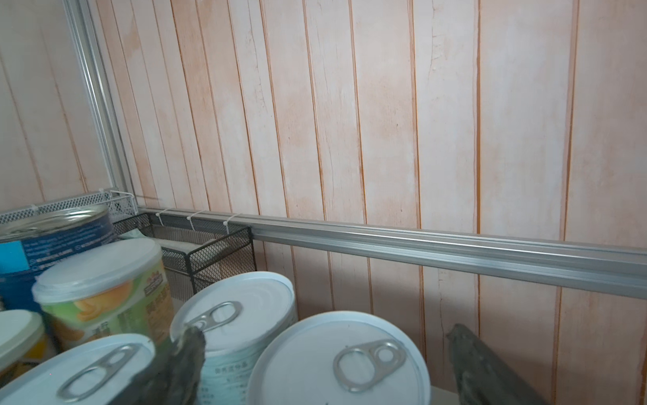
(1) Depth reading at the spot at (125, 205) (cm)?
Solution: 65.3 cm
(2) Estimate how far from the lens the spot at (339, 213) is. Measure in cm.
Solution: 40.3 cm
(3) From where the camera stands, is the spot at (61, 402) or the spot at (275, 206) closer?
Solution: The spot at (61, 402)
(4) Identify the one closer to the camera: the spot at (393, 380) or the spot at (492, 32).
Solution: The spot at (393, 380)
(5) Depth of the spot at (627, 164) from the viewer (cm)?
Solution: 23.3 cm
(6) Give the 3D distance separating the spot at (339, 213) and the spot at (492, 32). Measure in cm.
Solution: 26.9 cm
